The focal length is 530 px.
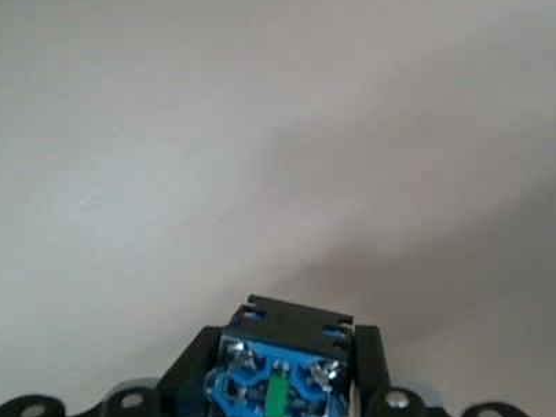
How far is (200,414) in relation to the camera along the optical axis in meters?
0.140

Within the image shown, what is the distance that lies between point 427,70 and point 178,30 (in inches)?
4.18

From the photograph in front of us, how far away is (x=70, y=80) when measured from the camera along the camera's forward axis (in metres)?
0.233

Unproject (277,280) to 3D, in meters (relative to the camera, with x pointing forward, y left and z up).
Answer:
(0.232, 0.000, -0.030)

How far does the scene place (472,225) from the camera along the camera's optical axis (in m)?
0.218

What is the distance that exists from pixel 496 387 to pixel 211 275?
130mm

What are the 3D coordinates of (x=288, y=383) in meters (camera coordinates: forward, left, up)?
(0.138, -0.003, -0.044)

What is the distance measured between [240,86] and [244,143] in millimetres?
24

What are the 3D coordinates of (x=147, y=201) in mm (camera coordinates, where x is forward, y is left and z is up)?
(235, 55, 3)

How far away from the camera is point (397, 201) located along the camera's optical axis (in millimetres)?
221

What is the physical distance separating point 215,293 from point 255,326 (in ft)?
0.302

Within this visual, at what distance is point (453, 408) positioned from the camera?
228mm

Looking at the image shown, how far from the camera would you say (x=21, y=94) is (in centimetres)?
23.7

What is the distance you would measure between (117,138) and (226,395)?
5.23 inches

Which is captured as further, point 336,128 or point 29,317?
point 29,317

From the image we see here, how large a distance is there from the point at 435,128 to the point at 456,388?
0.111 m

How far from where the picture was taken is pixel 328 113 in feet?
0.722

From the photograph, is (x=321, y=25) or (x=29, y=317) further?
(x=29, y=317)

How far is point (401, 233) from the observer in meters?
0.222

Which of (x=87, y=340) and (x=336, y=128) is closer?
(x=336, y=128)

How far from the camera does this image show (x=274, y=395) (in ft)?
0.453
